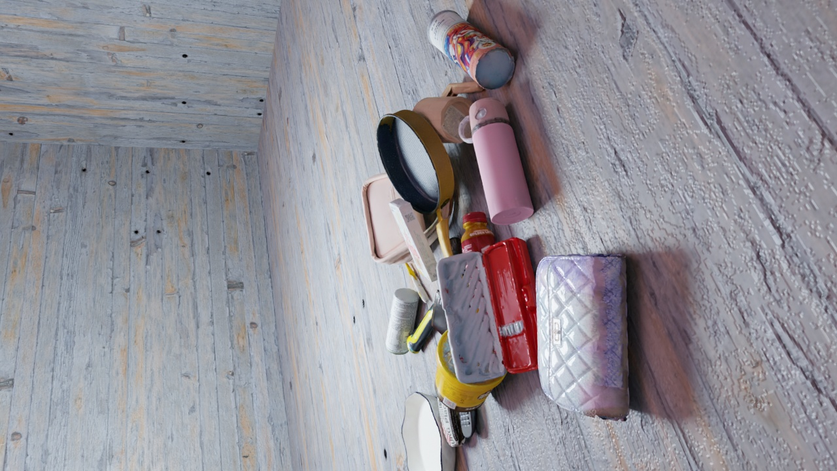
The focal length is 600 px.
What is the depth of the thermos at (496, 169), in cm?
93.5
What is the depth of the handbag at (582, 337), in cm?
74.2
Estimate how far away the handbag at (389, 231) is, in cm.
123.1
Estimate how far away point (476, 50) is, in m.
0.977
